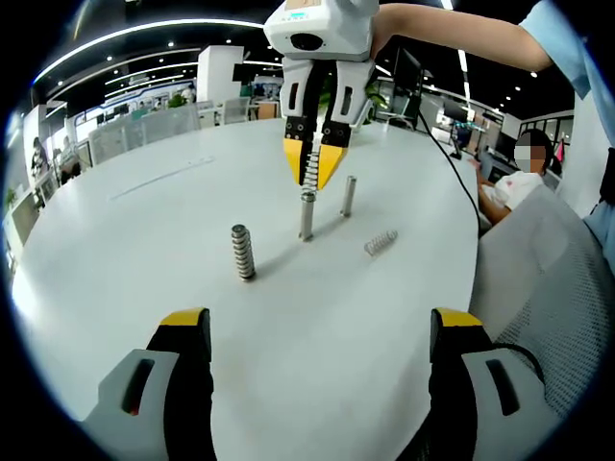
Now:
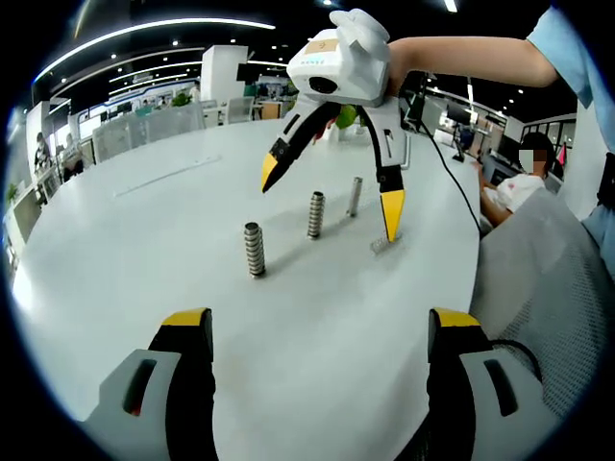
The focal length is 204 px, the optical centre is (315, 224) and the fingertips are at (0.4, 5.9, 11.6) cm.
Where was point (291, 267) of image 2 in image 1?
[283, 270]
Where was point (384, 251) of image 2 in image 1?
[379, 252]
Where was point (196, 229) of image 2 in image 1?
[188, 231]
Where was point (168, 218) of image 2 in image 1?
[161, 221]
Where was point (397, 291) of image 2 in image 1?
[393, 293]
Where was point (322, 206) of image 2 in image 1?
[313, 206]
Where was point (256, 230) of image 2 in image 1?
[243, 232]
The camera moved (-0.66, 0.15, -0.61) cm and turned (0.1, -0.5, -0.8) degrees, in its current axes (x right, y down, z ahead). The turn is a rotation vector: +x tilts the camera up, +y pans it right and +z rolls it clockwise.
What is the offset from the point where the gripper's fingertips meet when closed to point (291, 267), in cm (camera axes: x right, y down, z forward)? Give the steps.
Match in image 1: (283, 270)
Lens distortion: small
Without the rotation = (283, 270) rotated by (-0.1, 0.5, 0.8) degrees = (284, 270)
Disparity in x = 284 - 291 = -7 px, too small to triangulate
Estimated depth ~ 20.2 cm
Right of the camera = (x - centre x) * depth / focal length = (291 - 315) * 20.2 / 204 = -2.4 cm
Down from the camera = (y - centre y) * depth / focal length = (267 - 224) * 20.2 / 204 = 4.3 cm
From the fingertips = (right, down, depth) - fingertips = (-2.4, 4.3, 20.2) - (0.4, 5.9, 11.6) = (-2.8, -1.6, 8.6) cm
Between the fingers? no
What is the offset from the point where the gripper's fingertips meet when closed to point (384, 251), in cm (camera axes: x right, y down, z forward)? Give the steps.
Match in image 1: (379, 252)
Lens distortion: small
Without the rotation = (379, 252) rotated by (-0.1, 0.5, 0.8) degrees = (381, 253)
Disparity in x = 381 - 384 = -3 px, too small to triangulate
Estimated depth ~ 23.4 cm
Right of the camera ~ 8.2 cm
Down from the camera ~ 3.2 cm
From the fingertips = (right, down, depth) - fingertips = (8.2, 3.2, 23.4) - (0.4, 5.9, 11.6) = (7.8, -2.7, 11.8) cm
Between the fingers? no
